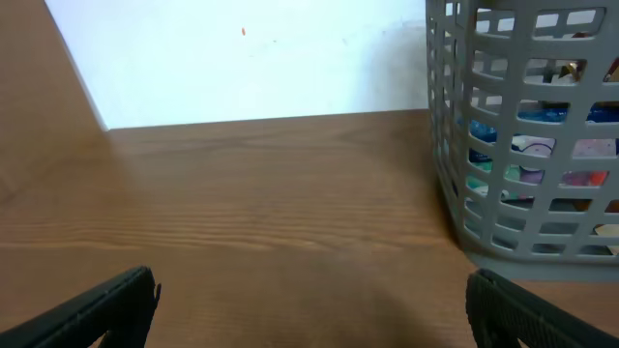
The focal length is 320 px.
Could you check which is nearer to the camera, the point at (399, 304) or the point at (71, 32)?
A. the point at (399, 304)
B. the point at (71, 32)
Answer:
A
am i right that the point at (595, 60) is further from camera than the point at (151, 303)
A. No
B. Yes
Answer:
B
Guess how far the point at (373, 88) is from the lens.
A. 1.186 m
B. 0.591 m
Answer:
B
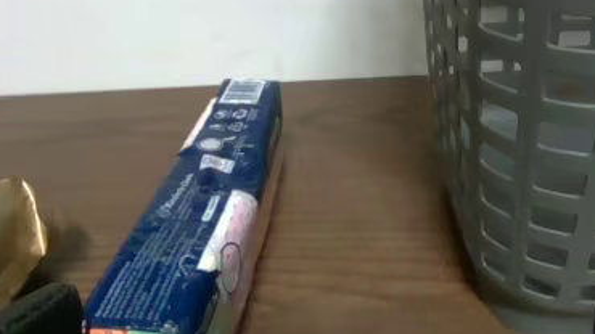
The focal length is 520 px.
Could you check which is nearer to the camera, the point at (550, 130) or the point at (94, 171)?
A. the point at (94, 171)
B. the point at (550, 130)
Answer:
B
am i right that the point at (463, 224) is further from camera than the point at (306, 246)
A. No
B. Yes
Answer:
A
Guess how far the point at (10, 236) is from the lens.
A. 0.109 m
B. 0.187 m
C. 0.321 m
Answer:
C
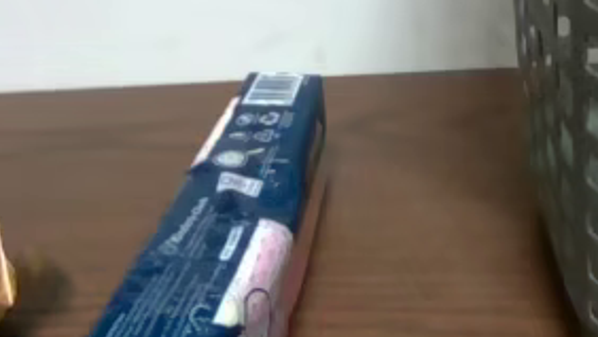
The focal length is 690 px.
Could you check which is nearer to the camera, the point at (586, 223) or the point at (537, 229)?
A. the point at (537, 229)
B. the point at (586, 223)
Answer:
B
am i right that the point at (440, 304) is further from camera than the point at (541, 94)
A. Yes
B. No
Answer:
A
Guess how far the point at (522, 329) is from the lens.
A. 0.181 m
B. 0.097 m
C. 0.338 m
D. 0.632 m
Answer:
C
